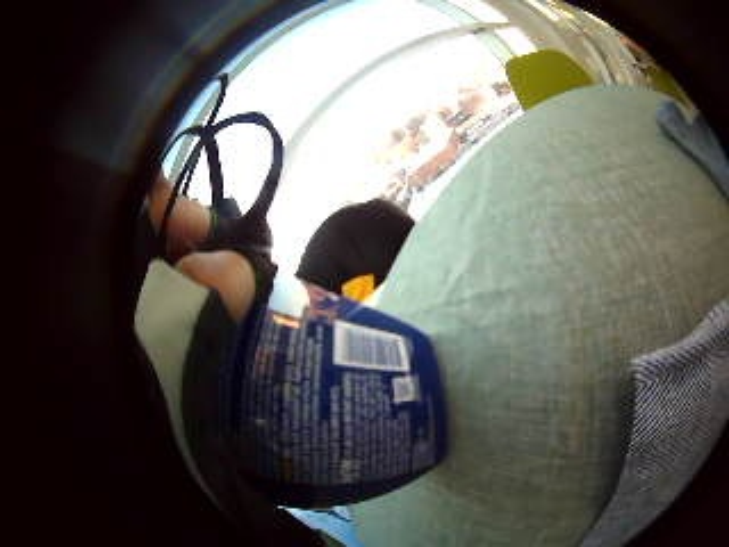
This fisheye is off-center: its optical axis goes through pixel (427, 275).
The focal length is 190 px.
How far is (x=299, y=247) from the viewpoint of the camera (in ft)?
3.666
